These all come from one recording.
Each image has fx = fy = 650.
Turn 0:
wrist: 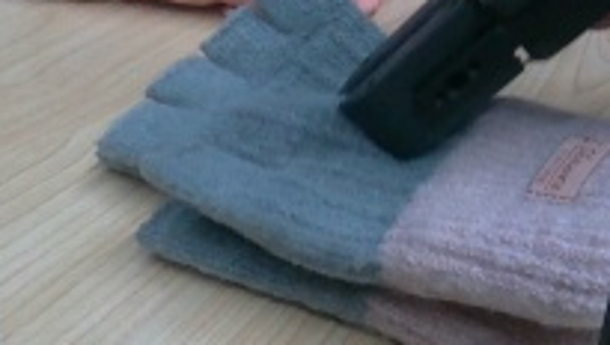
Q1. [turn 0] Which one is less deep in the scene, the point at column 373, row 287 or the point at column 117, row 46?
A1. The point at column 373, row 287.

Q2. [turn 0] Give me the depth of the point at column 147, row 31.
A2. ~29.3 cm.

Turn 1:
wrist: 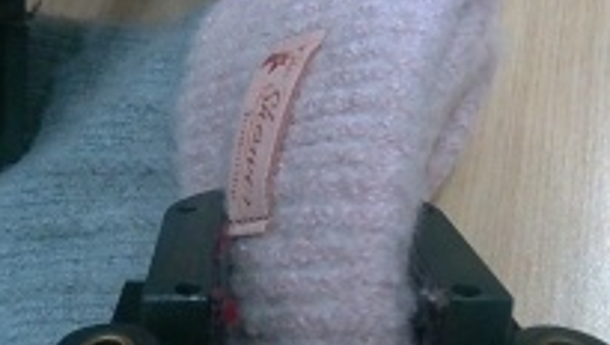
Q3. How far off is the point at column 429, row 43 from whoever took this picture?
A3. ~9.8 cm.

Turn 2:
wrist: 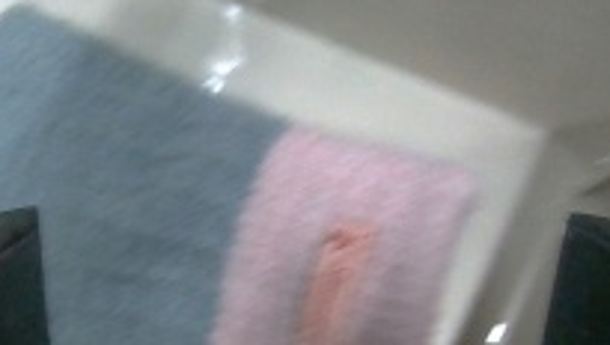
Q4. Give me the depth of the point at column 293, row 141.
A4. ~16.5 cm.

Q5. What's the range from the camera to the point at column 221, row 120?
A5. ~17.5 cm.

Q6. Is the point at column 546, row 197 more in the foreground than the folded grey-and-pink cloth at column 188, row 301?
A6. No.

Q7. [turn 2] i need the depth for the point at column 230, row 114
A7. ~17.5 cm.

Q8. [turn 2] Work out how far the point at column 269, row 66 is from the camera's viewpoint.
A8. ~20.7 cm.

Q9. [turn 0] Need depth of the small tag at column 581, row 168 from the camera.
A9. ~15.8 cm.

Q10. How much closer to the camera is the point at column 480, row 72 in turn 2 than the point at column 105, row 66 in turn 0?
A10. 7.9 cm.

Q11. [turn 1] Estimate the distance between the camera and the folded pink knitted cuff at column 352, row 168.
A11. ~9.0 cm.

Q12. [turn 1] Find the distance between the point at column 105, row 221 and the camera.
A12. ~12.8 cm.

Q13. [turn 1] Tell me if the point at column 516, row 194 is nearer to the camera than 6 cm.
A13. No.

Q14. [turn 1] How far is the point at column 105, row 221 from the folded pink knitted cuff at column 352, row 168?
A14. ~6.2 cm.

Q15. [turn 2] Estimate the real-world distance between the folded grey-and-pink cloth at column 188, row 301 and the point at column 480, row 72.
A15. ~10.1 cm.

